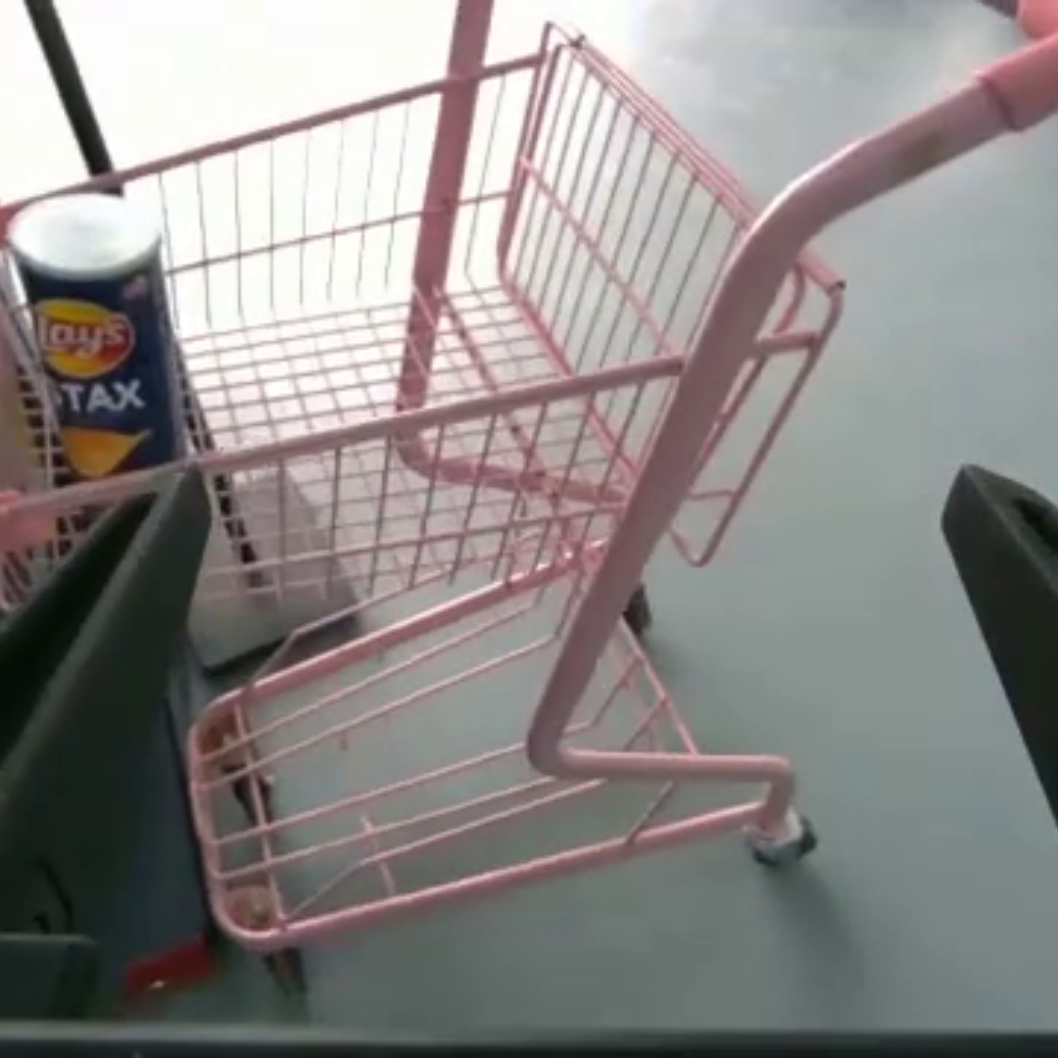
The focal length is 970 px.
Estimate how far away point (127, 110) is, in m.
2.367
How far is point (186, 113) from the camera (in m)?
2.362
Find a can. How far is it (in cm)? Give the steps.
Location: (80, 236)
Edge pixels: (36, 346), (165, 317)
Size in pixels = sqrt((165 - 36)**2 + (346 - 317)**2) = 132 px
Actual size ~ 6.3 cm
Depth = focal length * actual size / size in pixels = 970 * 6.3 / 132 = 46.3 cm
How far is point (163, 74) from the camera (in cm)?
247.8
